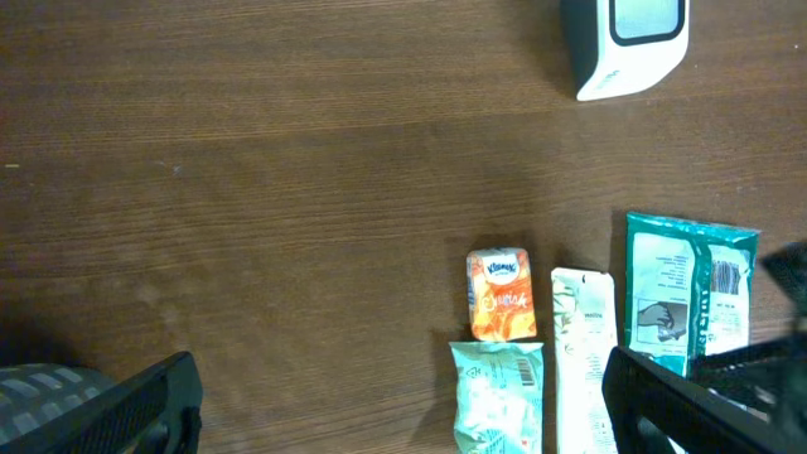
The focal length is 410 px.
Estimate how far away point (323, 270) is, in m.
0.360
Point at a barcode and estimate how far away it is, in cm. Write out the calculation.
Location: (724, 270)
Opposite edges: (724, 293), (727, 262)
Span in pixels = sqrt((727 - 724)**2 + (293 - 262)**2) = 31 px
Real span ~ 3.1 cm
Depth = focal length * real span / span in pixels = 410 * 3.1 / 31 = 41.0 cm
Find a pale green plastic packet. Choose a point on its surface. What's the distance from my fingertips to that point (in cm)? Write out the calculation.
Where the fingertips would meet: pixel (401, 372), depth ~ 9.5 cm
Pale green plastic packet: pixel (499, 367), depth ~ 34.4 cm
Ahead = object depth - fingertip depth = 34.4 - 9.5 = 24.9 cm
Right of the fingertips ~ 8.1 cm
Down from the fingertips ~ 8.4 cm
Total distance = sqrt(ahead**2 + right**2 + down**2) = sqrt(24.9**2 + 8.1**2 + 8.4**2) = 27.5 cm
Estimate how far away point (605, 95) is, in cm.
40.6
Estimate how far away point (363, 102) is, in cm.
38.2
